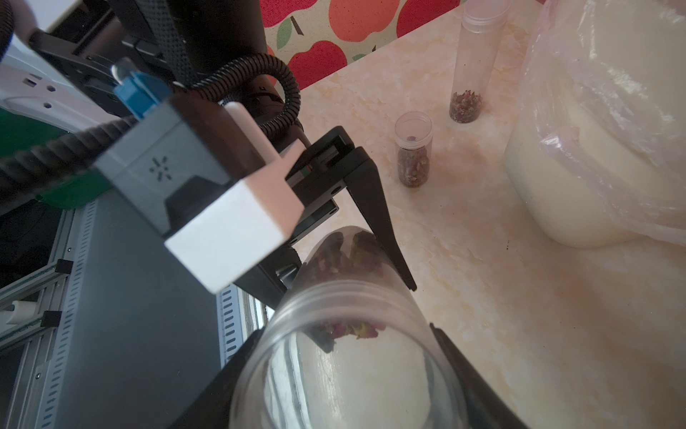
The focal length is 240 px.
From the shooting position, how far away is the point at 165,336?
0.436 metres

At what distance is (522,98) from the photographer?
0.225m

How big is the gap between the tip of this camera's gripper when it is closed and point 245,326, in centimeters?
37.9

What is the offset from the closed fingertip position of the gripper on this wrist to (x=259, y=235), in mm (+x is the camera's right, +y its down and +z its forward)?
(-23, -44, -32)

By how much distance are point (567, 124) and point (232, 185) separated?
26.2cm

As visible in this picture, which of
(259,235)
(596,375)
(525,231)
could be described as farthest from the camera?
(525,231)

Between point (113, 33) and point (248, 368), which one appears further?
point (113, 33)

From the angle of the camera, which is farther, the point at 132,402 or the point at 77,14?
the point at 132,402

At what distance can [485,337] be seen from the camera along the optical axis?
31.6cm

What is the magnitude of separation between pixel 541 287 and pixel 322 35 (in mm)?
646

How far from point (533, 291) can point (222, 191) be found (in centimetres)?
40.1

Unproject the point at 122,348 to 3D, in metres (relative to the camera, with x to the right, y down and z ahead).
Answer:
(-0.415, 0.247, 0.448)

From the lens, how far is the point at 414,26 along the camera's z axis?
0.651 metres

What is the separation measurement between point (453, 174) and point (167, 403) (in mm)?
590

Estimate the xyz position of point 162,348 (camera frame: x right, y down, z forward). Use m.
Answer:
(-0.326, 0.235, 0.429)

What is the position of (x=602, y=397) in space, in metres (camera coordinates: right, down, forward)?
(0.286, 0.198, 0.267)

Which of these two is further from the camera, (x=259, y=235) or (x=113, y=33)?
(x=113, y=33)

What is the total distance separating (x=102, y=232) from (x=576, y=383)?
3.056 ft

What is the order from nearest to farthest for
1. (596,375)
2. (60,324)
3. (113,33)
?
(113,33)
(596,375)
(60,324)

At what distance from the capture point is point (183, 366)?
405 mm

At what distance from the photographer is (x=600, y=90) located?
165mm

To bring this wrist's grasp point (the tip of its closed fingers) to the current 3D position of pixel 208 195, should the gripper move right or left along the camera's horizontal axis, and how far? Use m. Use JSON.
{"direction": "left", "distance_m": 0.035}

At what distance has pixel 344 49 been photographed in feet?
2.079

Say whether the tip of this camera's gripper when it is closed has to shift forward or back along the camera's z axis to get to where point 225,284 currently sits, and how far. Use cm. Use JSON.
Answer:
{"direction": "back", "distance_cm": 2.9}

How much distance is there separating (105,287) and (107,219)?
0.591 ft

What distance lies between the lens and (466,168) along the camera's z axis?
1.360ft

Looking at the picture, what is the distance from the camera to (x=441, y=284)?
0.354m
